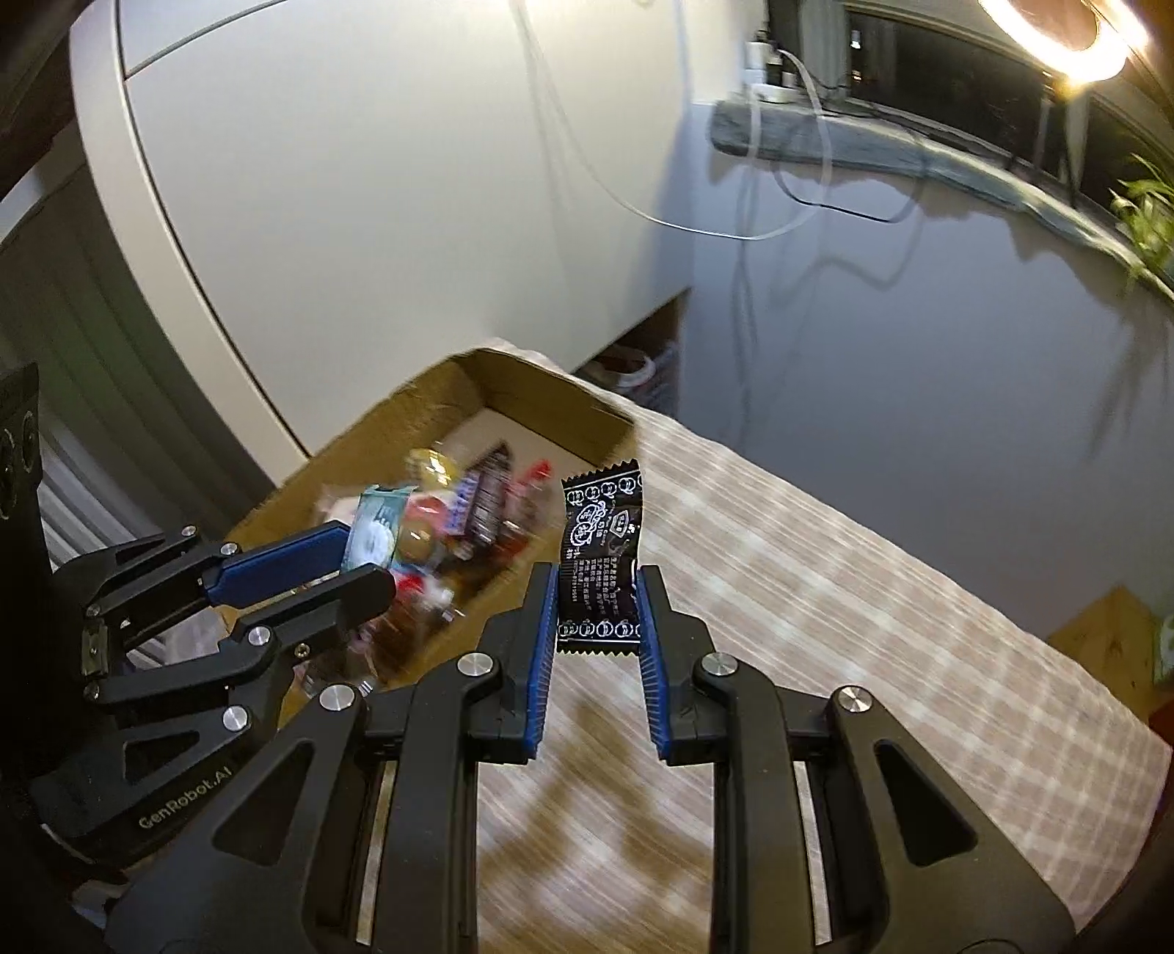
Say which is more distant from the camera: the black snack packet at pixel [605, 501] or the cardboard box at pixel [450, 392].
The cardboard box.
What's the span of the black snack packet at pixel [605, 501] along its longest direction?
5.0 cm.
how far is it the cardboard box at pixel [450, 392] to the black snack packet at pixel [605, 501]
25.0 cm.
